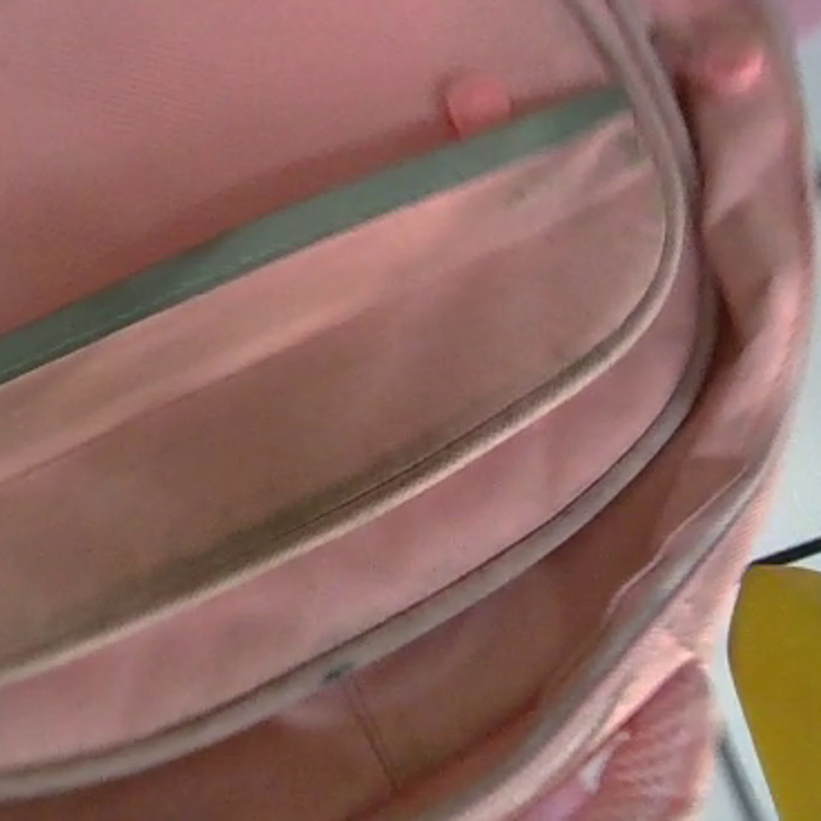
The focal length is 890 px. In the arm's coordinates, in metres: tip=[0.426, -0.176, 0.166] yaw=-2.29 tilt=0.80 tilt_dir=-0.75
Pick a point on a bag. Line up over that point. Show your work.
Bag: at (213, 197)
Spot straight below the gripper: (314, 607)
Gap right in the picture ≈ -0.023 m
Gap up in the picture ≈ 0.084 m
Picture right, in the arm's axes = (cos(yaw), sin(yaw)) = (cos(-2.29), sin(-2.29)) = (-0.659, -0.752)
Picture up, in the arm's axes = (-sin(yaw), cos(yaw)) = (0.752, -0.659)
Move = gap right × picture right + gap up × picture up = -0.023 × (-0.659, -0.752) + 0.084 × (0.752, -0.659) = (0.078, -0.038) m
Goal = tip + move = (0.426, -0.176) + (0.078, -0.038) = (0.504, -0.214) m
Length of the move = √(0.078² + (-0.038)²) = 0.087 m
Lined up before the move (within 0.02 m)? 0.087 ≥ 0.02, so no
